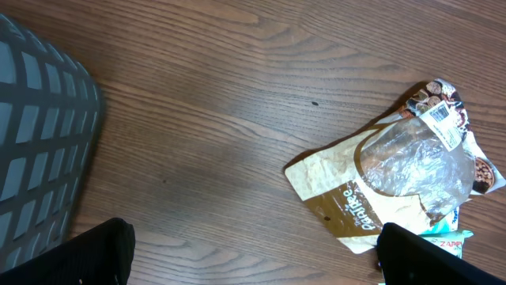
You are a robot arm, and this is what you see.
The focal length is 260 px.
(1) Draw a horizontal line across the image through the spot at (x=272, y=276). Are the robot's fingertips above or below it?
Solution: The robot's fingertips appear above the spot at (x=272, y=276) in the image.
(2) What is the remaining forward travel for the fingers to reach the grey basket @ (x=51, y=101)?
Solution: I'd say 10.6 centimeters.
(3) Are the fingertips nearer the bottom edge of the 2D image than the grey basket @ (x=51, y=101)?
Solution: Yes.
